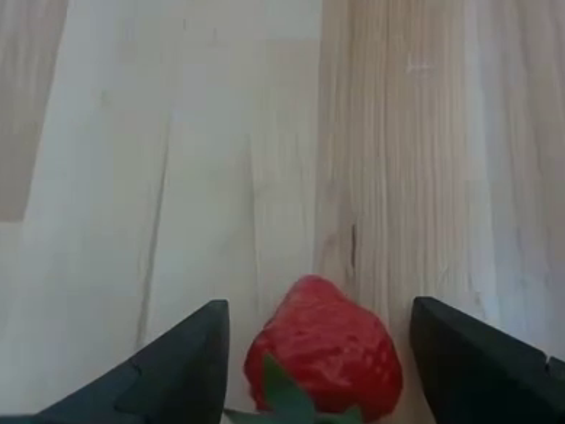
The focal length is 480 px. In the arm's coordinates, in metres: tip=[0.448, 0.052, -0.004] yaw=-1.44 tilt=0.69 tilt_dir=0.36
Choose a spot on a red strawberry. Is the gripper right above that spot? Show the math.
Red strawberry: pixel (326, 339)
Where the gripper would land: (324, 314)
Gap right in the image ≈ 0.002 m
Gap up in the image ≈ -0.007 m
Image right, in the arm's axes = (cos(yaw), sin(yaw)) = (cos(-1.44), sin(-1.44)) = (0.130, -0.991)
Image up, in the arm's axes = (-sin(yaw), cos(yaw)) = (0.991, 0.130)
Move = gap right · image right + gap up · image up = 0.002 · (0.130, -0.991) + (-0.007) · (0.991, 0.130) = (-0.007, -0.003) m
New position = tip + move = (0.448, 0.052) + (-0.007, -0.003) = (0.441, 0.049) m
Length of the move = √((-0.007)² + (-0.003)²) = 0.008 m
Lined up (within 0.02 m)? 0.008 < 0.02, so yes
